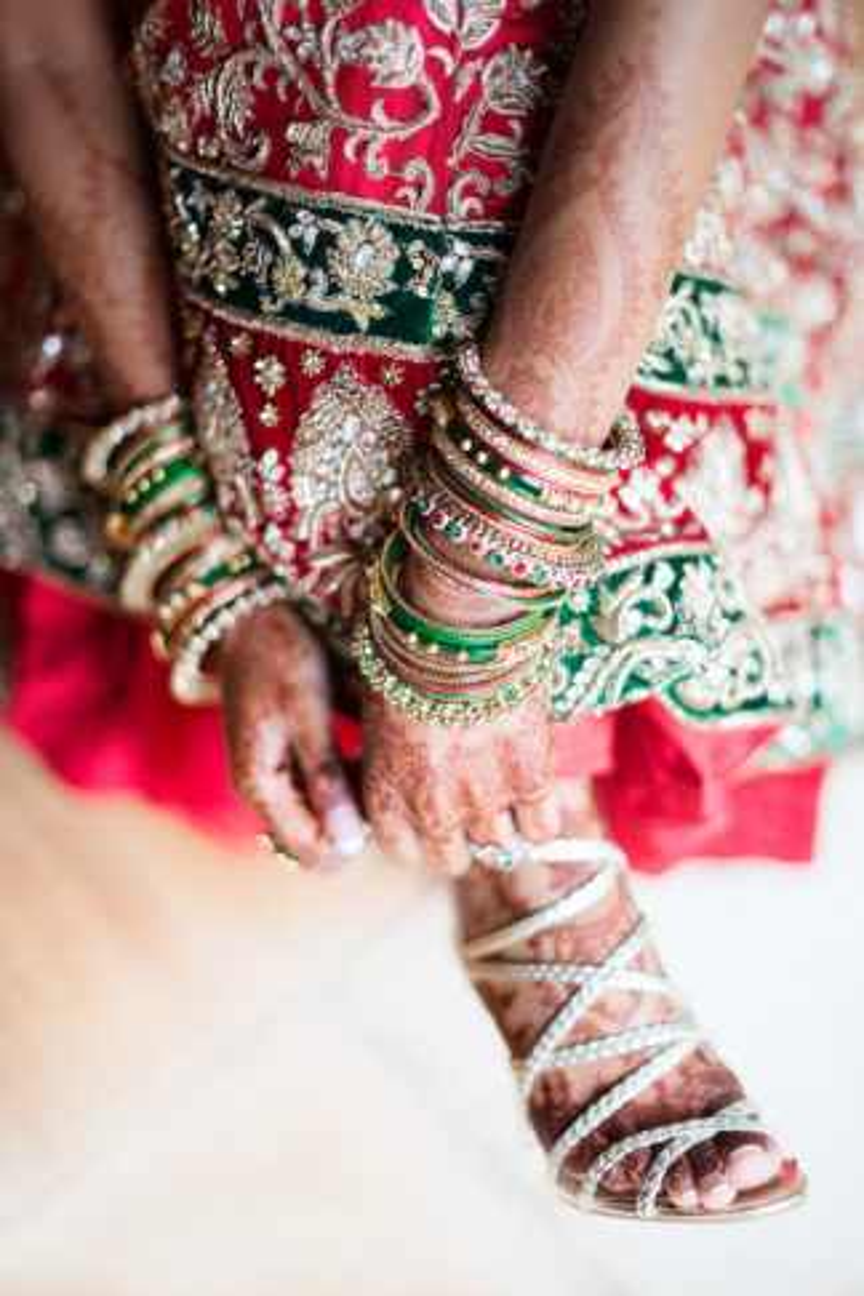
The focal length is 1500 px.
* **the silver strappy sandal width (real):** 7.1cm
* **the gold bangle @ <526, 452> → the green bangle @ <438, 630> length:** 7.1cm
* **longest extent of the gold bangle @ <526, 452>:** 6.8cm
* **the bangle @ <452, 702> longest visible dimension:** 6.2cm
